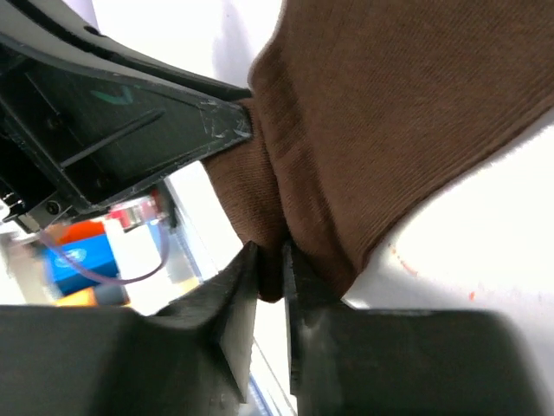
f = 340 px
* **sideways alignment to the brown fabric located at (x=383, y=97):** Right by 3.2 cm.
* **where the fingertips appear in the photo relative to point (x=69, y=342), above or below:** Above.
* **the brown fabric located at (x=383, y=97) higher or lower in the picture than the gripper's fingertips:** Higher.
